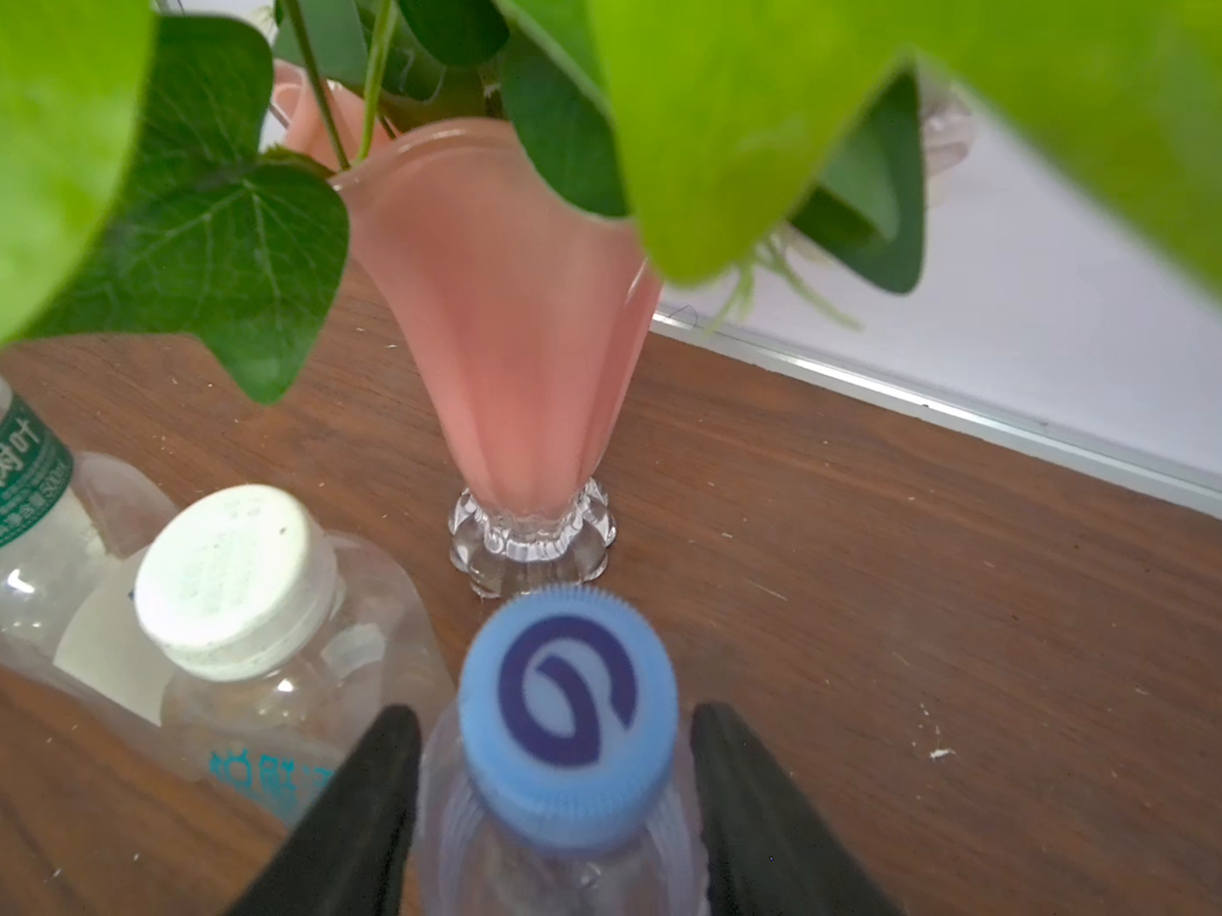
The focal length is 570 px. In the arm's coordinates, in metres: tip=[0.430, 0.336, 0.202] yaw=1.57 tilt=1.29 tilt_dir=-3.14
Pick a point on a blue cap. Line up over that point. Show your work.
Blue cap: pixel (566, 688)
Where the gripper would land: (535, 735)
Gap right in the image ≈ 0.005 m
Gap up in the image ≈ 0.002 m
Image right, in the arm's axes = (cos(yaw), sin(yaw)) = (cos(1.57), sin(1.57)) = (0.001, 1.000)
Image up, in the arm's axes = (-sin(yaw), cos(yaw)) = (-1.000, 0.001)
Move = gap right × image right + gap up × image up = 0.005 × (0.001, 1.000) + 0.002 × (-1.000, 0.001) = (-0.002, 0.005) m
Goal = tip + move = (0.430, 0.336) + (-0.002, 0.005) = (0.428, 0.341) m
Length of the move = √((-0.002)² + 0.005²) = 0.005 m
Lined up already (within 0.02 m)? 0.005 < 0.02, so yes
